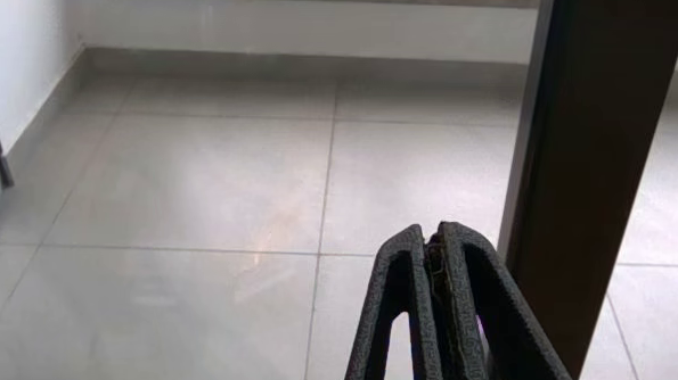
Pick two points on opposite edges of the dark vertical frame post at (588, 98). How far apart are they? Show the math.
True span ≈ 10.2 cm
Edge pixels: (529, 81), (657, 119)
Span in the image = √((657 − 529)² + (119 − 81)²) = 134 px
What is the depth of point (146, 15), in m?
2.120
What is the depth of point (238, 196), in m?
1.747
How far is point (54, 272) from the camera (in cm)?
152.0
